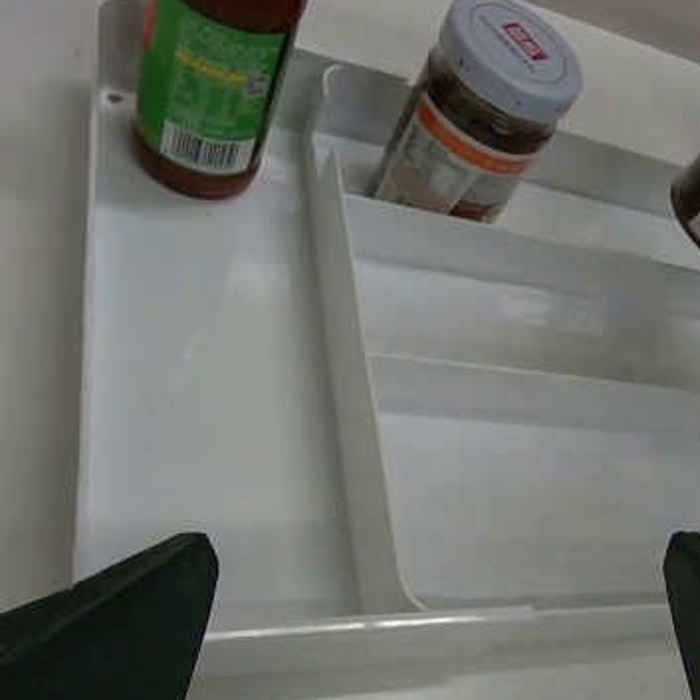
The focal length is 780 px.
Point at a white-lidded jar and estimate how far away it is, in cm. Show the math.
Pixel: (500, 78)
Edge pixels: (414, 85), (544, 144)
Span in the image = √((544 − 414)² + (144 − 85)²) = 143 px
Physical span ≈ 5.9 cm
Depth = focal length × physical span / span in the image = 780 × 5.9 / 143 = 32.2 cm
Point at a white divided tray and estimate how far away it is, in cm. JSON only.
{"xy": [439, 433], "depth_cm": 32.1}
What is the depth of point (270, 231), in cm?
33.7
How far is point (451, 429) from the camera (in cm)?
32.5
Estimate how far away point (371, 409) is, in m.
0.269
